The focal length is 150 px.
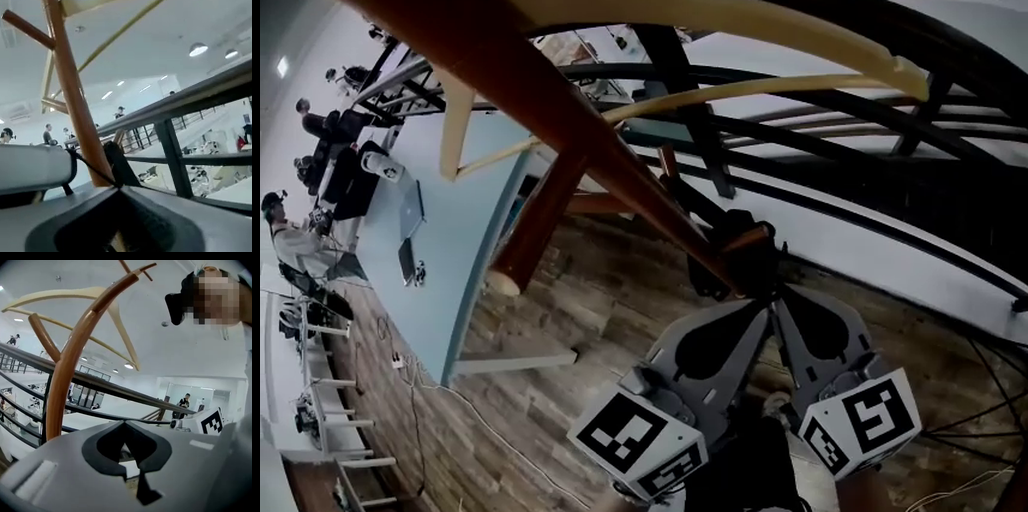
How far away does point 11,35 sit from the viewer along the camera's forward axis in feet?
6.867

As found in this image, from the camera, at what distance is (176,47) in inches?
162.50

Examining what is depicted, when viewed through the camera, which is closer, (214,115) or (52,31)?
(52,31)

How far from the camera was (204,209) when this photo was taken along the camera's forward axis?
70 mm

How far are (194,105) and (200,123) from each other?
544.7 cm

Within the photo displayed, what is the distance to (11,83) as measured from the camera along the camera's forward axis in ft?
9.605

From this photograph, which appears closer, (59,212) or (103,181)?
(59,212)

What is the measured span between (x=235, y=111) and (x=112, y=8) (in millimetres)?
6420

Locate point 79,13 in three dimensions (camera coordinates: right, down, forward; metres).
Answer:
(-0.082, -0.199, 0.213)

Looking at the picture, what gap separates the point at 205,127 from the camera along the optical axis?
527.6cm

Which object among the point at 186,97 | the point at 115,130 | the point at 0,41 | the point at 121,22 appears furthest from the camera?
the point at 121,22

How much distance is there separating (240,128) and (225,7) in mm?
5052

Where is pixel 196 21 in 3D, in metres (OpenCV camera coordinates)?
(1.992, -2.870, 3.342)

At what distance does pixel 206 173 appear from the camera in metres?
5.167

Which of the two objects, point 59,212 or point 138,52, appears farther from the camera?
point 138,52

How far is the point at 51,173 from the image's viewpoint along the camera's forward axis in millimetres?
81

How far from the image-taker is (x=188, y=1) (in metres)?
2.683

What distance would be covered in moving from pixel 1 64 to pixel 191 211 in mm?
3908

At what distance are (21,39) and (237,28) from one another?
623.9 centimetres

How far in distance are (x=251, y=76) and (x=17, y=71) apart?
3920 millimetres

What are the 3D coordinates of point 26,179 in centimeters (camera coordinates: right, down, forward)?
(-5.5, 3.1, 7.1)

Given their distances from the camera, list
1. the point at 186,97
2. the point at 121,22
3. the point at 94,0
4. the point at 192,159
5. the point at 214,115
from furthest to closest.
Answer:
the point at 214,115
the point at 121,22
the point at 192,159
the point at 186,97
the point at 94,0

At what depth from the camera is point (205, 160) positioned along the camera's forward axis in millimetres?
458
